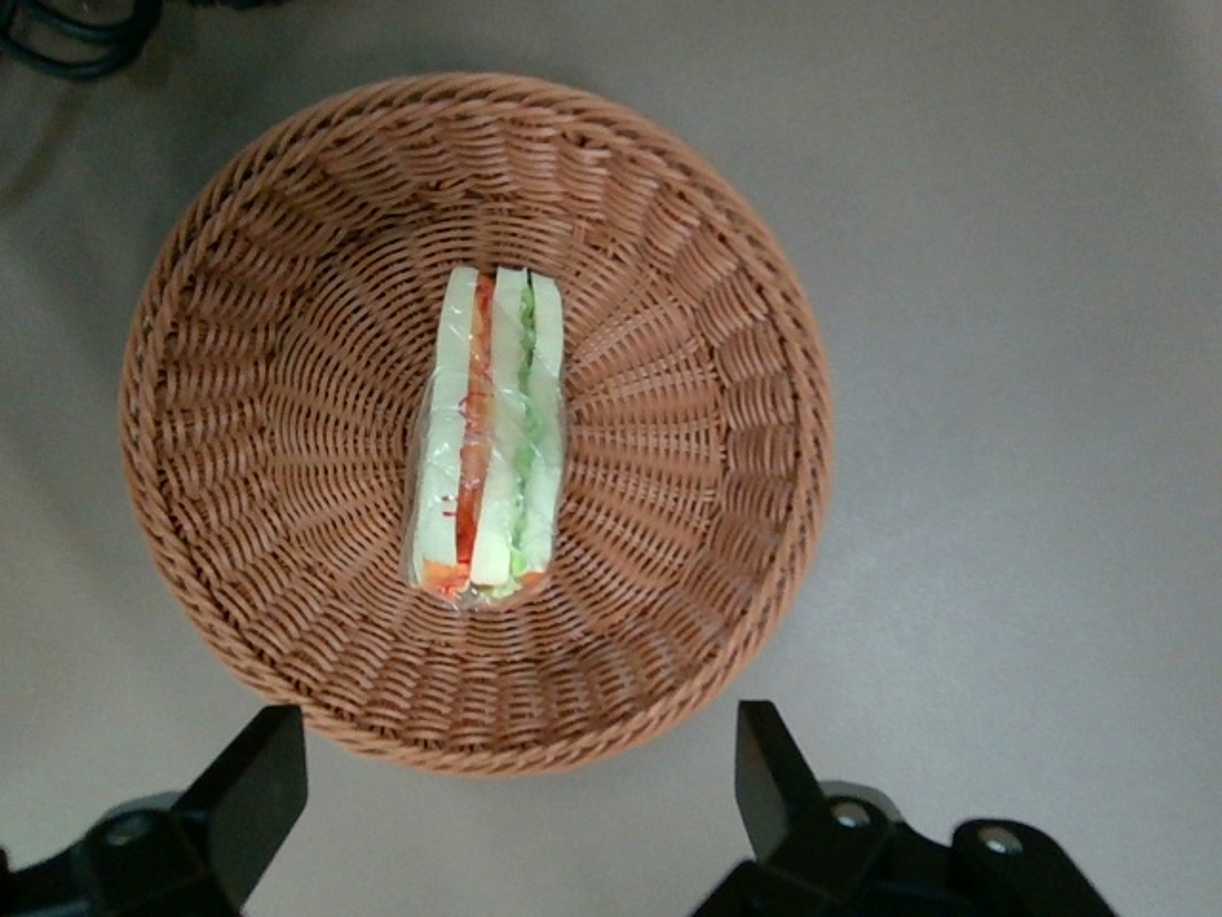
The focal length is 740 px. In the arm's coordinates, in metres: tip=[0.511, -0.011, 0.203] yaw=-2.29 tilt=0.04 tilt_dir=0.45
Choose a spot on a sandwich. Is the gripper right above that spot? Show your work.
Sandwich: pixel (487, 434)
Where the gripper would land: (604, 521)
Offset right in the image ≈ -0.036 m
Offset up in the image ≈ 0.049 m
Image right, in the arm's axes = (cos(yaw), sin(yaw)) = (cos(-2.29), sin(-2.29)) = (-0.659, -0.752)
Image up, in the arm's axes = (-sin(yaw), cos(yaw)) = (0.752, -0.659)
Move = offset right * image right + offset up * image up = -0.036 * (-0.659, -0.752) + 0.049 * (0.752, -0.659) = (0.061, -0.005) m
New position = tip + move = (0.511, -0.011) + (0.061, -0.005) = (0.572, -0.016) m
Length of the move = sqrt(0.061^2 + (-0.005)^2) = 0.061 m
Lined up (within 0.02 m)? 0.061 >= 0.02, so no
